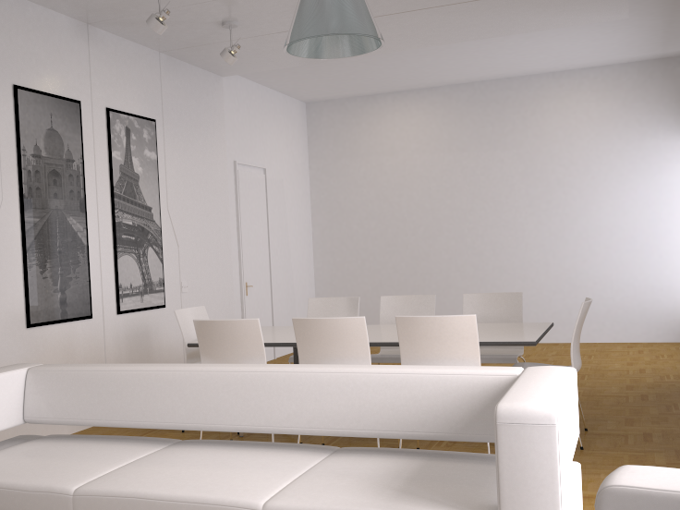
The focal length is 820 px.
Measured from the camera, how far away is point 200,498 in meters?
2.72

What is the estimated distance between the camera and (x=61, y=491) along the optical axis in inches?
114

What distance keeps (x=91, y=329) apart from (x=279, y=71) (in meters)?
4.42

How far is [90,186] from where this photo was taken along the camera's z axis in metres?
6.67

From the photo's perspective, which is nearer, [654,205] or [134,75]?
[134,75]

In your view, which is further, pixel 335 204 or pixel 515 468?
pixel 335 204

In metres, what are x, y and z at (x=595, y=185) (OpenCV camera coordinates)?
(3.24, -0.88, 10.62)

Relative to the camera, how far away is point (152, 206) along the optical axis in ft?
24.7

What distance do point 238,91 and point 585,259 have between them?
4.87 metres

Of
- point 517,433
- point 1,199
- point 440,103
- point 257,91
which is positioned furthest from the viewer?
point 440,103

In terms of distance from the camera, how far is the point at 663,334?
10.4m

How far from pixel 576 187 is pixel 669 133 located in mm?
1239

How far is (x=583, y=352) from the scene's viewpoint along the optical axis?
9.79 metres

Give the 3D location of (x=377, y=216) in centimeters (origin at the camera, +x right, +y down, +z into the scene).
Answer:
(52, -54, 1157)

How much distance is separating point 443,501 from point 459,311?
8731mm

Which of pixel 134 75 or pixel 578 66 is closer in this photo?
pixel 134 75

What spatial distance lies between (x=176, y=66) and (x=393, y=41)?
2.14 meters

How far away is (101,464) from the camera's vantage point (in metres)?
3.19

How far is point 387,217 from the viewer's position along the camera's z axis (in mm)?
11524

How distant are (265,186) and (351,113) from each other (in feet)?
6.68

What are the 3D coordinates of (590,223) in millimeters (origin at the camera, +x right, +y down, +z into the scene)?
(3188, -404, 10651)

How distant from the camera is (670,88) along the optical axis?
33.9 ft

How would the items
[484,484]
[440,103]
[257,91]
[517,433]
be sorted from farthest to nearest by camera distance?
1. [440,103]
2. [257,91]
3. [484,484]
4. [517,433]
